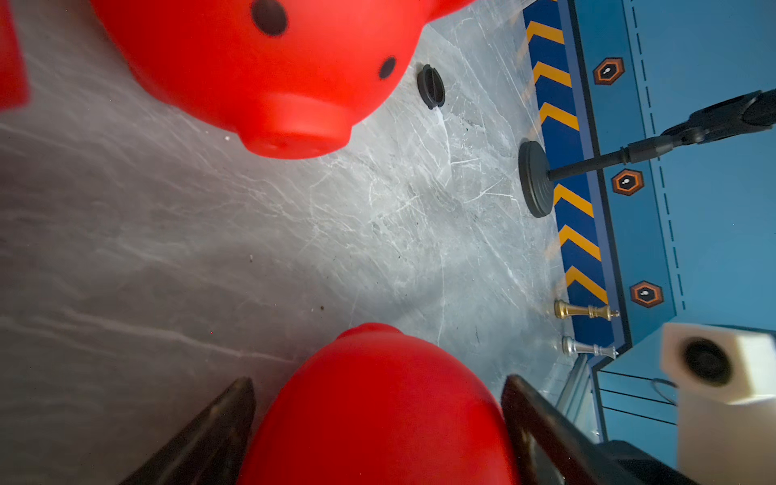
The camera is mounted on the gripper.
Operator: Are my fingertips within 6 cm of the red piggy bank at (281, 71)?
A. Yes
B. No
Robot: B.
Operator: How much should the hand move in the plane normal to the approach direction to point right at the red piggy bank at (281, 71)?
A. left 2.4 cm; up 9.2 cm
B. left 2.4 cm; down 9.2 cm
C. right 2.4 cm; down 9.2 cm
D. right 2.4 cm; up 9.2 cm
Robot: A.
